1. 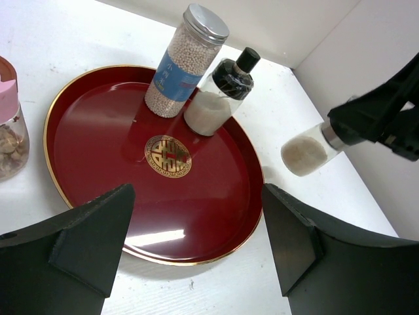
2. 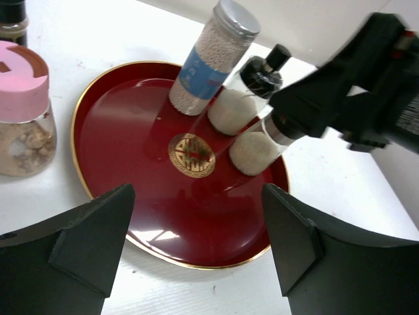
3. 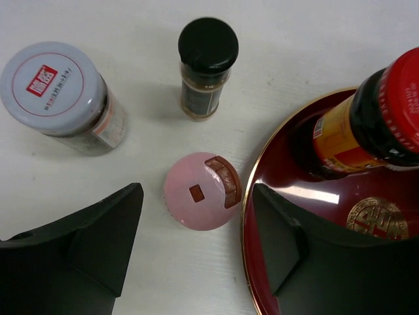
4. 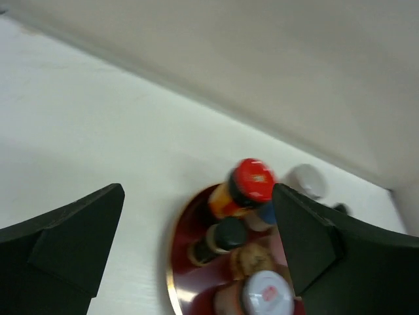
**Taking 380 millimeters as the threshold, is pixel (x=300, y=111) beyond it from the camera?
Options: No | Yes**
Yes

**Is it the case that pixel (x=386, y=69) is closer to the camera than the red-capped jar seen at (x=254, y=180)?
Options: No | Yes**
No

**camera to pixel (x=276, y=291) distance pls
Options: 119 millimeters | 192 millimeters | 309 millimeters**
309 millimeters

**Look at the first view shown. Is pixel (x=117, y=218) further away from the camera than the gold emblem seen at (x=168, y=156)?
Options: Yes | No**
No

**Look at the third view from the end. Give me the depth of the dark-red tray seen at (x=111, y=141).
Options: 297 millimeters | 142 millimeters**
297 millimeters

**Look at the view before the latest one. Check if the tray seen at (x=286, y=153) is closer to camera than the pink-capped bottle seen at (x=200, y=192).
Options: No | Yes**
No

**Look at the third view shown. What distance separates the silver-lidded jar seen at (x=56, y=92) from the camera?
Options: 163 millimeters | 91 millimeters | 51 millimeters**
163 millimeters

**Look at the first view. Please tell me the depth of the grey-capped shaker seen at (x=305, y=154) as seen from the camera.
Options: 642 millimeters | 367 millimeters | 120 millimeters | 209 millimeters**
367 millimeters

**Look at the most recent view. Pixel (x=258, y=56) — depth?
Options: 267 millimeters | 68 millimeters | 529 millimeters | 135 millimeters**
529 millimeters

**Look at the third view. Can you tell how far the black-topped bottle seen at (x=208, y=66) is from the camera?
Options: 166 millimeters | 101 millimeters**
166 millimeters

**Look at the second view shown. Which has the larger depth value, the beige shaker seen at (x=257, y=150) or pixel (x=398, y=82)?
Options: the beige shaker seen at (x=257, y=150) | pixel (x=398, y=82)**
the beige shaker seen at (x=257, y=150)

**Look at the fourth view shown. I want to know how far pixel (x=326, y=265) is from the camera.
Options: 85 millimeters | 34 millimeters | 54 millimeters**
85 millimeters

